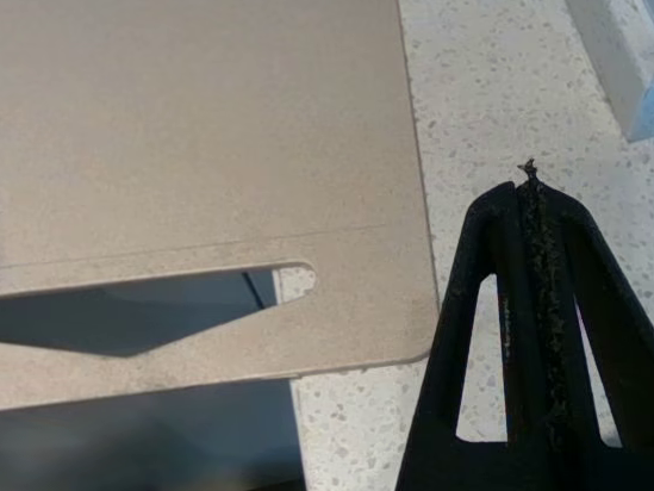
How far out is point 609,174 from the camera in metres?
0.340

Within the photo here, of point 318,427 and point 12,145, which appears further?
point 12,145

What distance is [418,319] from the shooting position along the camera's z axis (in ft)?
1.041

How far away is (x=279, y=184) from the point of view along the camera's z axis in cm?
35.7

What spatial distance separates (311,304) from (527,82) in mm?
154

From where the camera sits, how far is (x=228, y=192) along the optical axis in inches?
14.12

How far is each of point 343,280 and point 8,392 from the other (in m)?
0.137

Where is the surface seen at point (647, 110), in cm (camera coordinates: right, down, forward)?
(14.3, -6.1, 32.7)

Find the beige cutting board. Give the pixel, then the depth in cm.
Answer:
(141, 80), 39.4 cm

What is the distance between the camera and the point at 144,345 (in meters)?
0.337

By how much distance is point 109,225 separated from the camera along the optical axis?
358mm

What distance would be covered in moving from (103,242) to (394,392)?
145mm

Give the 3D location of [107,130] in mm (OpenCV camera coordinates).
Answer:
(-101, -54, 383)

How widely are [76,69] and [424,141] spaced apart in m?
0.177

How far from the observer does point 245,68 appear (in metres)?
0.391

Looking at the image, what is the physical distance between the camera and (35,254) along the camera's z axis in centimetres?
35.6
